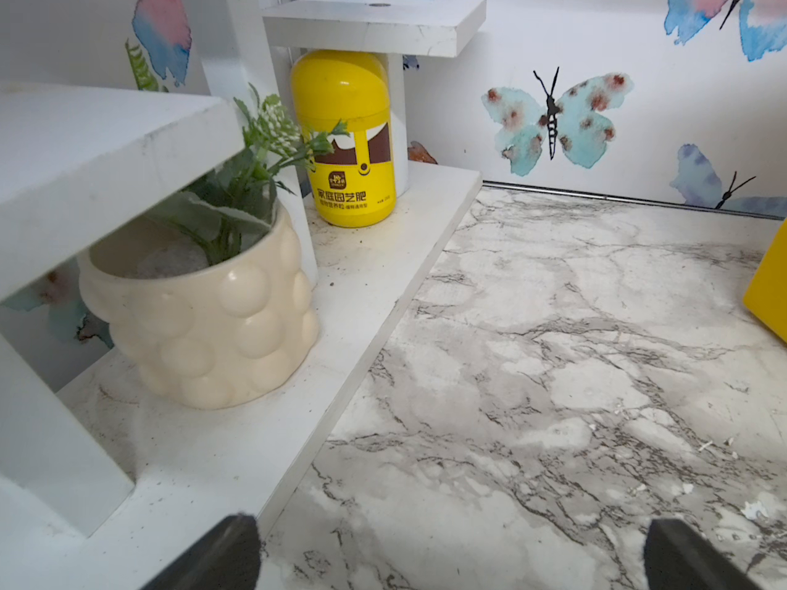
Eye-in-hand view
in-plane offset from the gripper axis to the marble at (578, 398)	right 8 cm, down 7 cm
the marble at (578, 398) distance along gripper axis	14 cm
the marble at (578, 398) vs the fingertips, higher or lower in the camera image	higher
